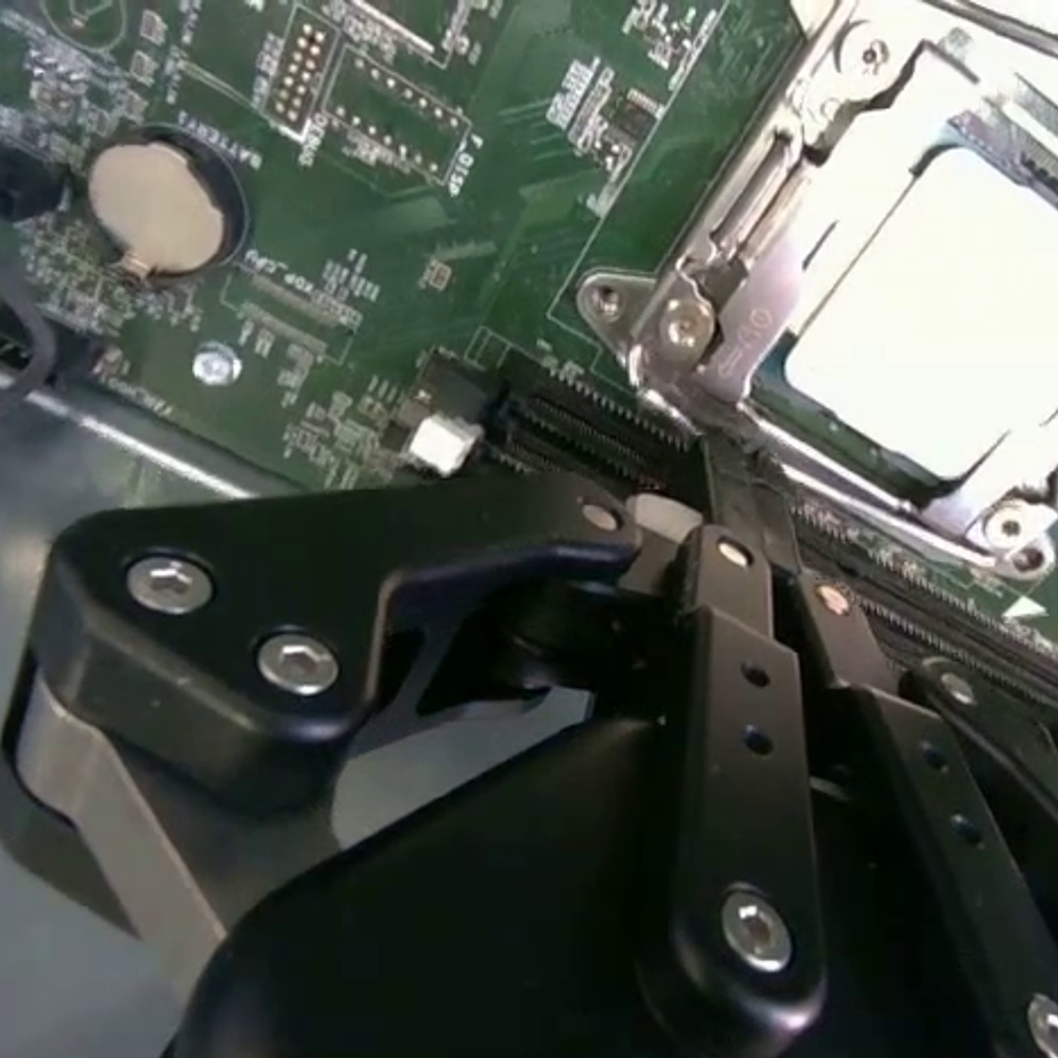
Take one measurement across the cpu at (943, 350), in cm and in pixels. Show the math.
Actual size ≈ 4.3 cm
Edges: (877, 440), (1052, 206)
Apparent size = √((1052 - 877)² + (440 - 206)²) = 292 px
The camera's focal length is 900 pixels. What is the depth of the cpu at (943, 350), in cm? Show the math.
Depth = focal length · actual size / apparent size = 900 · 4.3 / 292 = 13.3 cm
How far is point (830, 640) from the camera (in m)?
0.114
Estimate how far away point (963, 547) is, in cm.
16.8
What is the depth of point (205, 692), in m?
0.064
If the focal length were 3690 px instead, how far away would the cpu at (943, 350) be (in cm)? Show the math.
Depth = focal length · actual size / apparent size = 3690 · 4.3 / 292 = 54.3 cm
